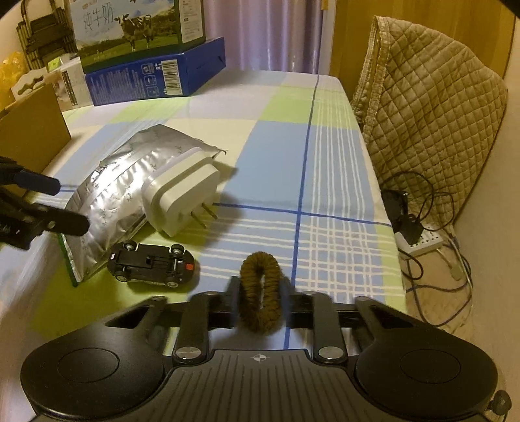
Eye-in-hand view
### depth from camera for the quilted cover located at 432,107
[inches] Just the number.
16.1

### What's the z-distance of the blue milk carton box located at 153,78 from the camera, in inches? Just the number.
14.9

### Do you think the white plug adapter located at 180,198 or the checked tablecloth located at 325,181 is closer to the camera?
white plug adapter

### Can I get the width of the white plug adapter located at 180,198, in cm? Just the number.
6.6

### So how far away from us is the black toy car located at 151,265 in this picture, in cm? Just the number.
16.4

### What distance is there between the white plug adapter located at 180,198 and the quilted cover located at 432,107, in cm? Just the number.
57.6

